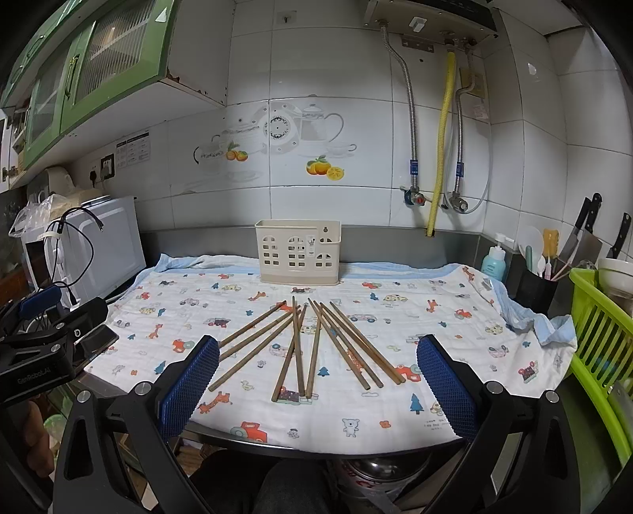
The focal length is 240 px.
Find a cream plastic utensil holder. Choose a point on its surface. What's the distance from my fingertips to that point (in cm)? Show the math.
Where the fingertips would meet: pixel (317, 336), depth ≈ 12.9 cm
Cream plastic utensil holder: pixel (297, 250), depth ≈ 54.9 cm
Ahead = object depth - fingertip depth = 54.9 - 12.9 = 42.0 cm
Right of the fingertips ≈ -4.2 cm
Down from the fingertips ≈ -7.8 cm
Total distance = √(ahead² + right² + down²) = √(42.0² + (-4.2)² + (-7.8)²) = 42.9 cm
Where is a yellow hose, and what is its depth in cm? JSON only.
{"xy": [440, 131], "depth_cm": 48.7}
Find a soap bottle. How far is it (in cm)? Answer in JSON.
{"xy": [493, 265], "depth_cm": 50.0}
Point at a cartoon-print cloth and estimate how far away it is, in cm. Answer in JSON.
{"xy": [168, 309], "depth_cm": 46.5}
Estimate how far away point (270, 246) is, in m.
0.554
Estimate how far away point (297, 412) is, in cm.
26.7
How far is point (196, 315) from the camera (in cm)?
45.5
